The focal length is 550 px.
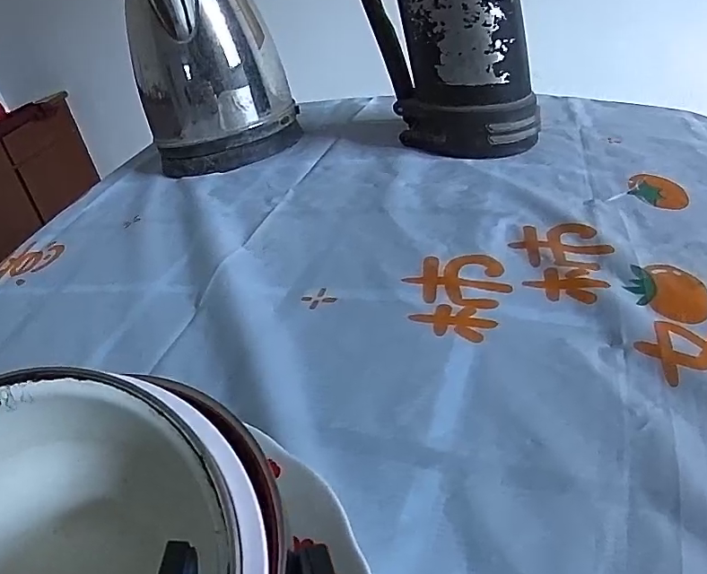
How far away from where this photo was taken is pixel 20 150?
194.7 cm

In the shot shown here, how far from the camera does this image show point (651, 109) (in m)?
0.578

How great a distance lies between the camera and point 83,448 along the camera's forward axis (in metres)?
0.135

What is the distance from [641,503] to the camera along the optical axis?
182 millimetres

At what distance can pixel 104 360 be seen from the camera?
0.307 metres

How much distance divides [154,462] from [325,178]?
1.251 ft

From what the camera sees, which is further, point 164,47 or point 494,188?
point 164,47

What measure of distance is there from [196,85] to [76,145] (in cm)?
208.7

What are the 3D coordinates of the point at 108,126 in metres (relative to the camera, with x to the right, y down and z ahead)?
(-1.029, -0.763, 2.211)

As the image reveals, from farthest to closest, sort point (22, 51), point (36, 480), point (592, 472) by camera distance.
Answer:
point (22, 51), point (592, 472), point (36, 480)

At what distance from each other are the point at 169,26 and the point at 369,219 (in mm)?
285

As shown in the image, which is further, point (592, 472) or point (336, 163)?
point (336, 163)

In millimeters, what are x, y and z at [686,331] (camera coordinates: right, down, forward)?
(180, 12, 258)

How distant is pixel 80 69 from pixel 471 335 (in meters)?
2.372

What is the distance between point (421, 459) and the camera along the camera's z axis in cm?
21.4

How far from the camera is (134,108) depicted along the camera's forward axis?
6.948ft

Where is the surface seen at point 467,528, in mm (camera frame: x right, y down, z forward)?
(45, 85, 184)

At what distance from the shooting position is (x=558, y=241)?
34.0 centimetres

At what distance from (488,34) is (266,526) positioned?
0.428m

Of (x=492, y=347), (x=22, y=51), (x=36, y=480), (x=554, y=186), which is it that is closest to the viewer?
(x=36, y=480)

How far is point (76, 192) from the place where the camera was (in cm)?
226.3

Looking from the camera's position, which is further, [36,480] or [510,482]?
[510,482]

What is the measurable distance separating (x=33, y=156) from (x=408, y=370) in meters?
2.296
